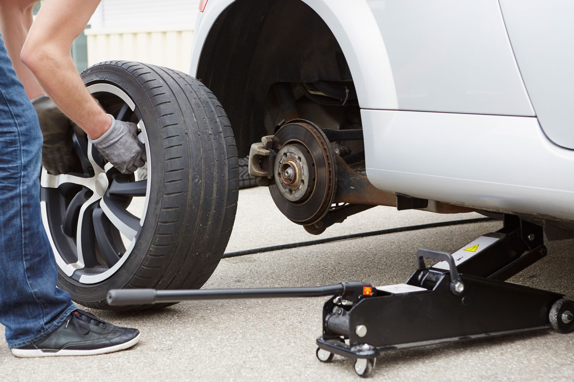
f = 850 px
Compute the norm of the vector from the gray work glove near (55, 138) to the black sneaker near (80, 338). 0.61 meters.
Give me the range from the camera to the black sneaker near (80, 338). 1.87 meters.
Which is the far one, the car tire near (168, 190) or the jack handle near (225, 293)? The car tire.
